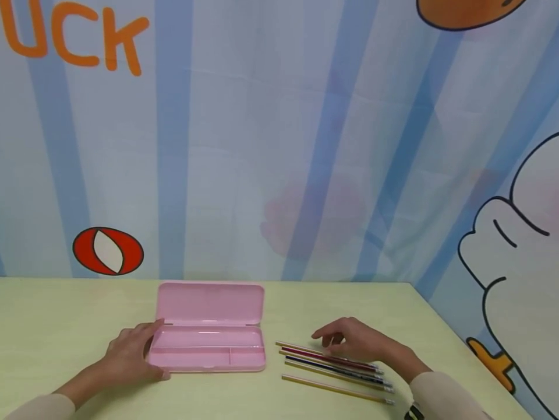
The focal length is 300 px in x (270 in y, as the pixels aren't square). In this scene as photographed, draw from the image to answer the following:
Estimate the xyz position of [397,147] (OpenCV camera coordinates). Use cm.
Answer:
(23.8, -13.9, 64.1)

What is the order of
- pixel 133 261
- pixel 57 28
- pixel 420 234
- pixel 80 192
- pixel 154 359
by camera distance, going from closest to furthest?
pixel 57 28
pixel 154 359
pixel 80 192
pixel 133 261
pixel 420 234

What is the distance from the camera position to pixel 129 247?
1.976 feet

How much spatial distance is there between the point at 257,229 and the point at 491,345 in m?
0.51

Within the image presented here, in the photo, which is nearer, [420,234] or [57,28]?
[57,28]

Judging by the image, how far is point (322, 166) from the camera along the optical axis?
0.60 meters

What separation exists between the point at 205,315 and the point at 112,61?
0.50 meters

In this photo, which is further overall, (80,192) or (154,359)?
(80,192)

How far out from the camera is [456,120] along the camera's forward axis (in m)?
0.62

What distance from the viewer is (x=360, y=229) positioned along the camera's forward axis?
726 millimetres

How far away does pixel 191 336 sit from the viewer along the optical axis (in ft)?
1.74

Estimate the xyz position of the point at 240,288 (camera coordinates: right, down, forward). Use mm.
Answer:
(-76, 168, 578)

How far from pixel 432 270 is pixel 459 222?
0.483 ft

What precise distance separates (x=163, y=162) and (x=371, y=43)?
412 mm

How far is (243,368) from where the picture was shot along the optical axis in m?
0.50

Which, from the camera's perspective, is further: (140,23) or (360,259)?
(360,259)

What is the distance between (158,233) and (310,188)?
0.33m

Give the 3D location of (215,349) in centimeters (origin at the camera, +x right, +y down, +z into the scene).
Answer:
(-11.2, 27.0, 51.7)

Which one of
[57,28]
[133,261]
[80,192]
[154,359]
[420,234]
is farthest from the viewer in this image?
[420,234]

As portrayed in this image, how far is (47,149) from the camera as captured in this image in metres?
0.47

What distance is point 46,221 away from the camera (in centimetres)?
54.3

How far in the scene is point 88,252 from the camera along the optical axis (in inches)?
23.35

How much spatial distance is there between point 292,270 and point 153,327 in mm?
340
